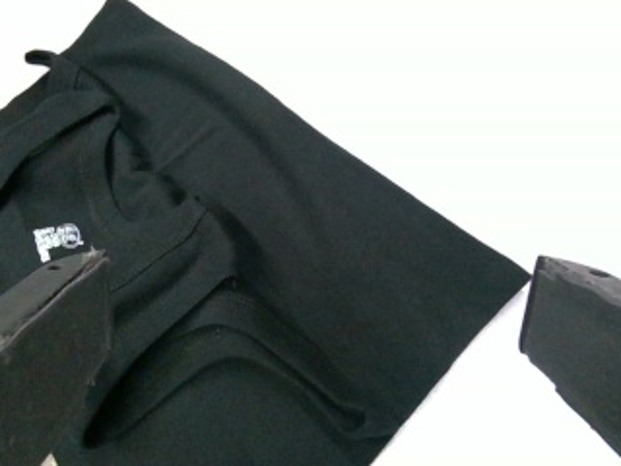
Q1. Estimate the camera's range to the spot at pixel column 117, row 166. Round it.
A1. approximately 0.24 meters

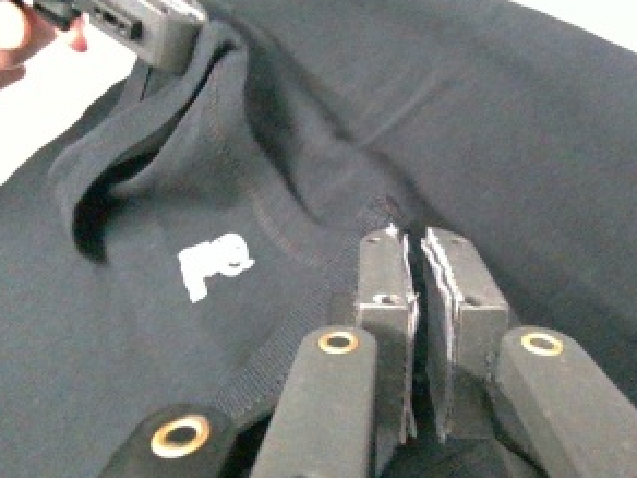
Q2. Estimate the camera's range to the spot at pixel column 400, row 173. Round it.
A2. approximately 0.17 meters

